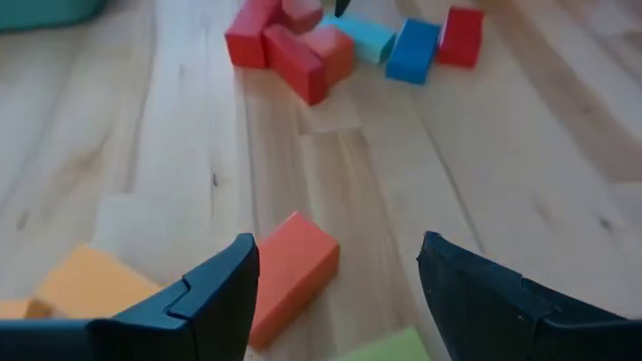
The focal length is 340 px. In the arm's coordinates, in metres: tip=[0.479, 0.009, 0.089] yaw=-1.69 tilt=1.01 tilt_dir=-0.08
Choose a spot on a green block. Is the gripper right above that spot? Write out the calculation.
Green block: pixel (372, 358)
Spot straight below the gripper: (338, 325)
Offset right in the image ≈ 0.013 m
Offset up in the image ≈ -0.019 m
Image right, in the arm's axes = (cos(yaw), sin(yaw)) = (cos(-1.69), sin(-1.69)) = (-0.119, -0.993)
Image up, in the arm's axes = (-sin(yaw), cos(yaw)) = (0.993, -0.119)
Move = offset right · image right + offset up · image up = 0.013 · (-0.119, -0.993) + (-0.019) · (0.993, -0.119) = (-0.020, -0.011) m
Goal = tip + move = (0.479, 0.009) + (-0.020, -0.011) = (0.459, -0.002) m
Distance to move = √((-0.020)² + (-0.011)²) = 0.023 m
Lined up (within 0.02 m)? 0.023 ≥ 0.02, so no
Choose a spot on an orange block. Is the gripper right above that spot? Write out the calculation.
Orange block: pixel (93, 285)
Spot straight below the gripper: (338, 325)
Offset right in the image ≈ -0.111 m
Offset up in the image ≈ 0.010 m
Image right, in the arm's axes = (cos(yaw), sin(yaw)) = (cos(-1.69), sin(-1.69)) = (-0.119, -0.993)
Image up, in the arm's axes = (-sin(yaw), cos(yaw)) = (0.993, -0.119)
Move = offset right · image right + offset up · image up = -0.111 · (-0.119, -0.993) + 0.010 · (0.993, -0.119) = (0.023, 0.109) m
Goal = tip + move = (0.479, 0.009) + (0.023, 0.109) = (0.502, 0.118) m
Distance to move = √(0.023² + 0.109²) = 0.111 m
Lined up (within 0.02 m)? 0.111 ≥ 0.02, so no
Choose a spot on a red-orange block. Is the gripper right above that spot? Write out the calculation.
Red-orange block: pixel (294, 271)
Spot straight below the gripper: (338, 325)
Offset right in the image ≈ -0.019 m
Offset up in the image ≈ 0.015 m
Image right, in the arm's axes = (cos(yaw), sin(yaw)) = (cos(-1.69), sin(-1.69)) = (-0.119, -0.993)
Image up, in the arm's axes = (-sin(yaw), cos(yaw)) = (0.993, -0.119)
Move = offset right · image right + offset up · image up = -0.019 · (-0.119, -0.993) + 0.015 · (0.993, -0.119) = (0.017, 0.017) m
Goal = tip + move = (0.479, 0.009) + (0.017, 0.017) = (0.496, 0.026) m
Distance to move = √(0.017² + 0.017²) = 0.024 m
Lined up (within 0.02 m)? 0.024 ≥ 0.02, so no
